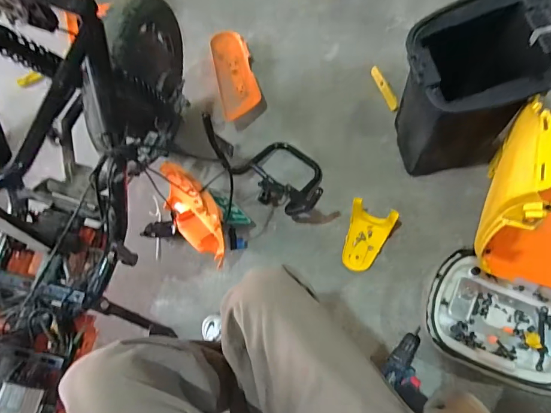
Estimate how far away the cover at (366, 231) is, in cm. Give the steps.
Endpoints: (398, 212), (347, 268)
Actual size ≈ 18.3 cm
Size in pixels = √((398 - 347)² + (268 - 212)²) = 76 px
Focal length ≈ 370 px
Depth = focal length · actual size / size in pixels = 370 · 18.3 / 76 = 89.1 cm
